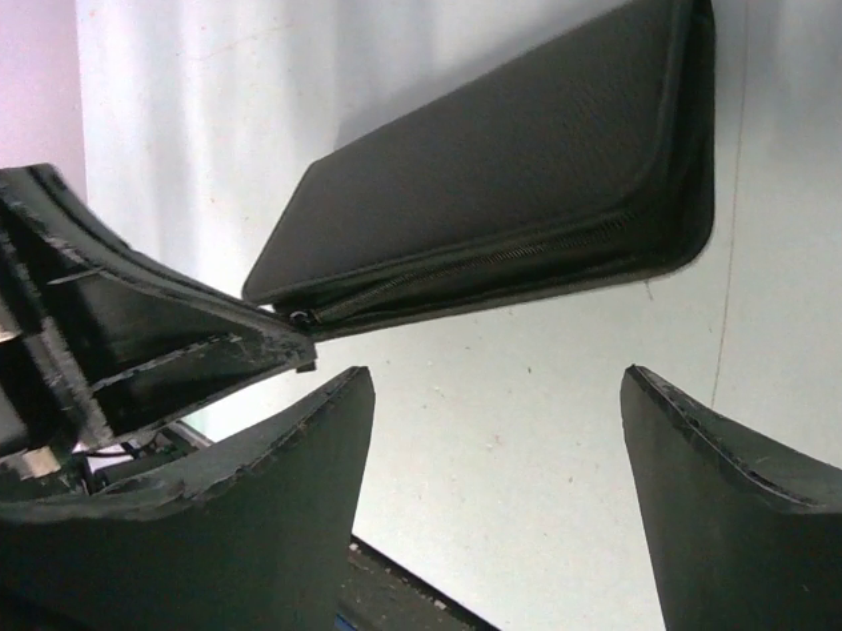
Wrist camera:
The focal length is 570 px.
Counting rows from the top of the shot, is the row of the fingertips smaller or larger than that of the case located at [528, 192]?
larger
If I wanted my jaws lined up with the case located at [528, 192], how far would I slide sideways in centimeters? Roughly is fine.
1 cm right
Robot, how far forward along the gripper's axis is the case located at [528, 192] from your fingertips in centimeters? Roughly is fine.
5 cm
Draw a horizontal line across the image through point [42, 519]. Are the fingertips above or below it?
above
